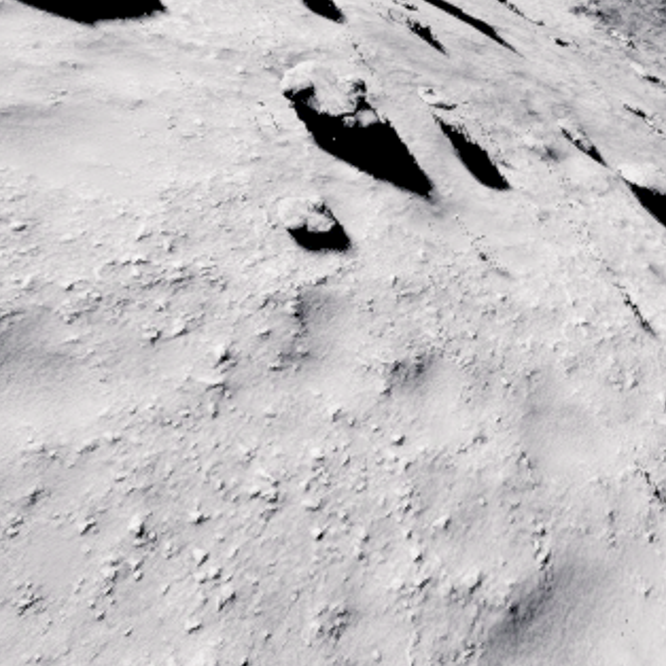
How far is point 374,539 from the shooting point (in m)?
5.04

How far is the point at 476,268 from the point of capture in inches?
270

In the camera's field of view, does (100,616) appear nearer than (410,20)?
Yes

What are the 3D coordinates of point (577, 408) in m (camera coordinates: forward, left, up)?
(6.10, -2.25, -0.67)

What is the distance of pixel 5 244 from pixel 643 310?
19.8 ft

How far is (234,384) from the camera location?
5314 millimetres

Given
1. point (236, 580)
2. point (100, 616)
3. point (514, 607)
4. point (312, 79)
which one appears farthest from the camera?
point (312, 79)

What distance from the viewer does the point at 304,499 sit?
5035 mm

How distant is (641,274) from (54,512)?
6.34 m

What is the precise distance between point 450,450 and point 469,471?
22 cm

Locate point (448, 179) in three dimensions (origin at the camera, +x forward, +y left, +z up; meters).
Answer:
(7.99, -1.43, 1.88)

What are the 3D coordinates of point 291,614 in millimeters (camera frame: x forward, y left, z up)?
(4655, 201, -1682)

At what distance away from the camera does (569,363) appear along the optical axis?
250 inches

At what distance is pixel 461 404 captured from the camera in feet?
19.1

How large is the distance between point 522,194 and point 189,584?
19.7 ft

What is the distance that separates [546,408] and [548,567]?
133cm

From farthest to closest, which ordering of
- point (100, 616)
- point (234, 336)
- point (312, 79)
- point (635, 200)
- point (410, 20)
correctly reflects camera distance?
point (410, 20) > point (635, 200) > point (312, 79) > point (234, 336) > point (100, 616)

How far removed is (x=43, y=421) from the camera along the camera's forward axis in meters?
4.81

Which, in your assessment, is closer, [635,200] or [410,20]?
[635,200]

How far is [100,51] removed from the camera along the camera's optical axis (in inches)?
293

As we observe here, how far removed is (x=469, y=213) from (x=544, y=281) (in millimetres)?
1262

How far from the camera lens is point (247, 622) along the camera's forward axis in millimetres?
4563

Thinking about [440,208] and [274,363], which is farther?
[440,208]
